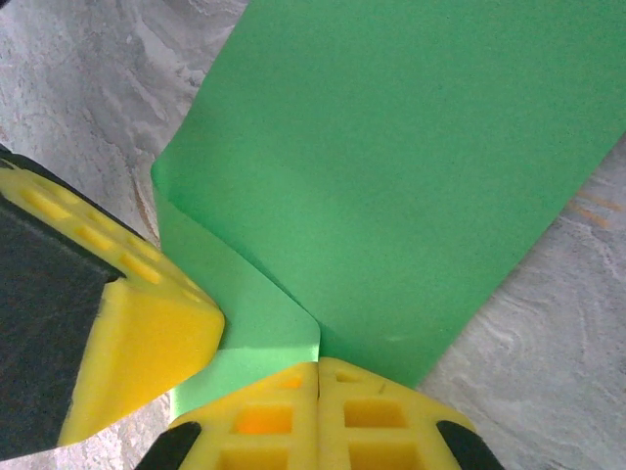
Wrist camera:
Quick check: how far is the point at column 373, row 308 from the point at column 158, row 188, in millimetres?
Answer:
77 millimetres or so.
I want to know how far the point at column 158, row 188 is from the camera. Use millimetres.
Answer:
Depth: 121 millimetres.
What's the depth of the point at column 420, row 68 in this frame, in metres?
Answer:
It's 0.090 metres away.
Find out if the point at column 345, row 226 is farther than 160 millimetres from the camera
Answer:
nope
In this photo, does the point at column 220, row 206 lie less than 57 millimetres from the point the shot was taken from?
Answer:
nope
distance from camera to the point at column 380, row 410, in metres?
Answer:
About 0.071 metres.
